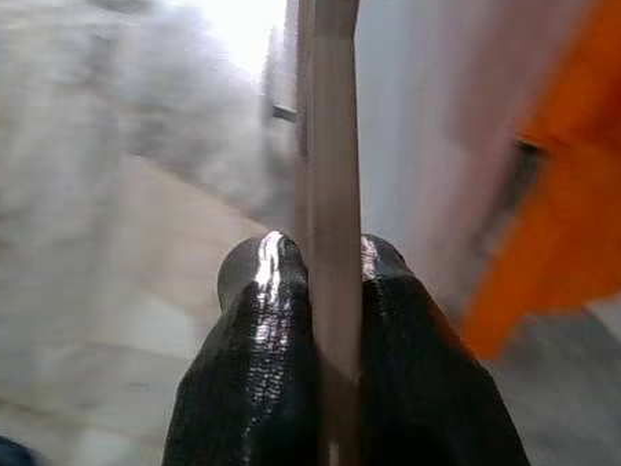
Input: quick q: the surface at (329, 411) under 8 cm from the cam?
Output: Yep.
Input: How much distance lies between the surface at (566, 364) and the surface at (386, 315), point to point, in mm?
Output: 890
